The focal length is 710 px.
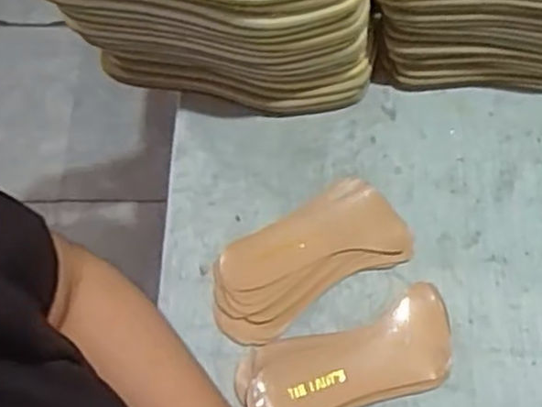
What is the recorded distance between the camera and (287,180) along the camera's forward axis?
2.119 ft

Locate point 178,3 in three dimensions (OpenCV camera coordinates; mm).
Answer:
(-64, -145, 515)

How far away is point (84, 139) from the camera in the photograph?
1580mm

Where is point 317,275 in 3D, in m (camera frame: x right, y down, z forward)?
(0.042, 0.060, 0.610)

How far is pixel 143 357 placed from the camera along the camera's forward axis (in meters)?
0.440

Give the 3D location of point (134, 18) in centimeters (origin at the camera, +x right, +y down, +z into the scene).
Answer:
(-10.1, -14.2, 55.1)

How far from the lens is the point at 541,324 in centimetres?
58.1

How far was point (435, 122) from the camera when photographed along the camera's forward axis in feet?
2.133

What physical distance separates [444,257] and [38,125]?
1.195m

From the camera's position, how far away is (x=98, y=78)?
1.539 meters

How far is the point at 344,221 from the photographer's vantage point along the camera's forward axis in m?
0.614

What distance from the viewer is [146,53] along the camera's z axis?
0.609 metres

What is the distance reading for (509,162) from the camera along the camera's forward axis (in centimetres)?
63.2
